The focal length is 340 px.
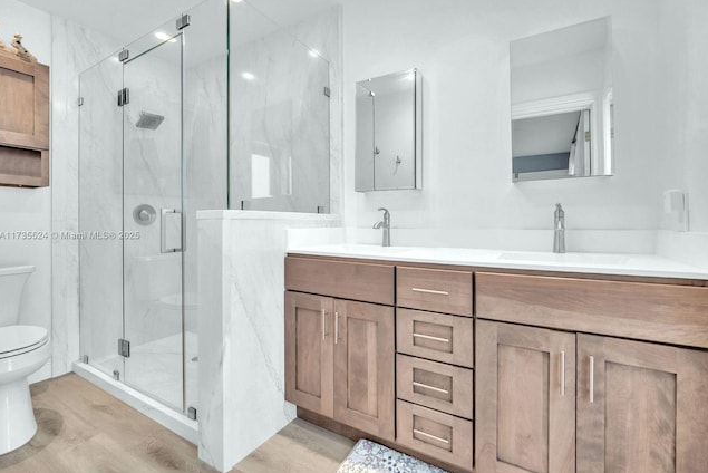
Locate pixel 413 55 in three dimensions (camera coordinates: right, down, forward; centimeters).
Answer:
(33, -102, 192)

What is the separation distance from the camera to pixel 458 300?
1240 mm

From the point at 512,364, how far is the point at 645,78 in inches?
51.5

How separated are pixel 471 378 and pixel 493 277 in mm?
375

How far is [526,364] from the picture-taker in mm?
1129

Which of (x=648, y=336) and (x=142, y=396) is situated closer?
(x=648, y=336)

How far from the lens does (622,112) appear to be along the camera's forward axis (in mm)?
1453

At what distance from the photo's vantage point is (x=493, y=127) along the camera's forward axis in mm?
1694

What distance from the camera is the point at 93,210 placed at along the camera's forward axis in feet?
7.45

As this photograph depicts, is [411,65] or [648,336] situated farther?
[411,65]

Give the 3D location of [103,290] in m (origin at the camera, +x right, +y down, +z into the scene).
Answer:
(-1.65, 0.36, 2.24)

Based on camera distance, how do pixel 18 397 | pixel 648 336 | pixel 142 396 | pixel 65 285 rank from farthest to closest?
1. pixel 65 285
2. pixel 142 396
3. pixel 18 397
4. pixel 648 336

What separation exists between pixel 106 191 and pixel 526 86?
8.24 feet

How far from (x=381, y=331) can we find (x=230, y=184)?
3.17 ft

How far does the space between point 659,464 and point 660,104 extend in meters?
1.31

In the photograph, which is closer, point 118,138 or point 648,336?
point 648,336

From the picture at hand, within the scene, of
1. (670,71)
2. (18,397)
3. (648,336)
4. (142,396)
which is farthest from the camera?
(142,396)

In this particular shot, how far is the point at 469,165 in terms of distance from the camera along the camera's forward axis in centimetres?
176

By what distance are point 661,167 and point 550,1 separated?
895mm

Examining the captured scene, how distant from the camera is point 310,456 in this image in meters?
1.48

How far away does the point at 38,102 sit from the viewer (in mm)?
2060

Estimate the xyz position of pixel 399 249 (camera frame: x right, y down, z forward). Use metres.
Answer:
(0.24, 0.07, 1.81)

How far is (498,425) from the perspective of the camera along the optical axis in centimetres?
117
